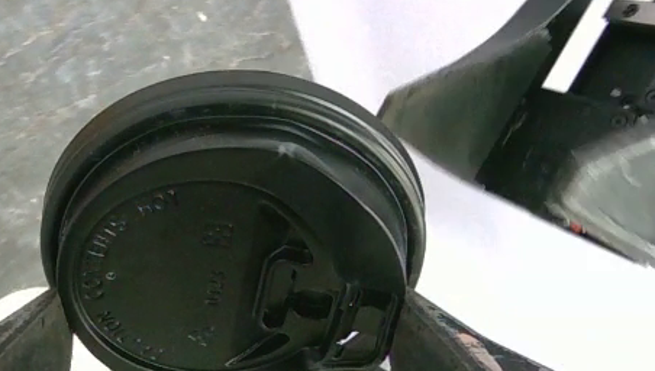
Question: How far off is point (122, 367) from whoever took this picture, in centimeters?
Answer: about 14 centimeters

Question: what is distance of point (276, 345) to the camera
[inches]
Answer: about 5 inches

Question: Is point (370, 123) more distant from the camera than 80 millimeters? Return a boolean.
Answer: true

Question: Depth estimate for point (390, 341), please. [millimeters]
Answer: about 140 millimeters

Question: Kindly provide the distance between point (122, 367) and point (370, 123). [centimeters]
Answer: about 8 centimeters

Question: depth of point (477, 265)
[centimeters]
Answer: about 77 centimeters

